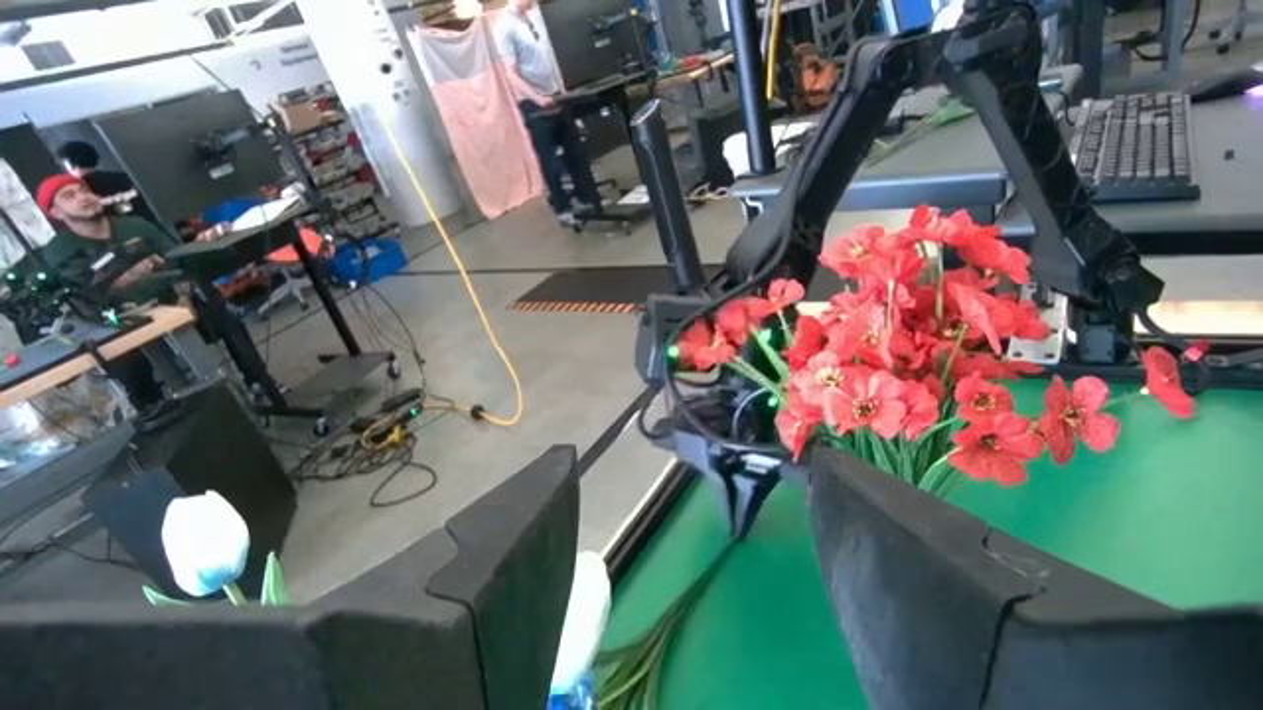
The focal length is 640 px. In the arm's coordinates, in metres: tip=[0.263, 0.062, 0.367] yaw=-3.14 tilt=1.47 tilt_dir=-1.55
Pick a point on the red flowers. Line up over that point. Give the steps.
Red flowers: pixel (928, 375)
Where the gripper would land: below the image
Gap right in the image ≈ 0.106 m
Gap up in the image ≈ 0.178 m
Image right, in the arm's axes = (cos(yaw), sin(yaw)) = (cos(-3.14), sin(-3.14)) = (-1.000, -0.002)
Image up, in the arm's axes = (-sin(yaw), cos(yaw)) = (0.002, -1.000)
Move = gap right × image right + gap up × image up = 0.106 × (-1.000, -0.002) + 0.178 × (0.002, -1.000) = (-0.106, -0.178) m
Target = tip + move = (0.263, 0.062) + (-0.106, -0.178) = (0.157, -0.116) m
Length of the move = √((-0.106)² + (-0.178)²) = 0.207 m
Lined up already (within 0.02 m)? 0.207 ≥ 0.02, so no
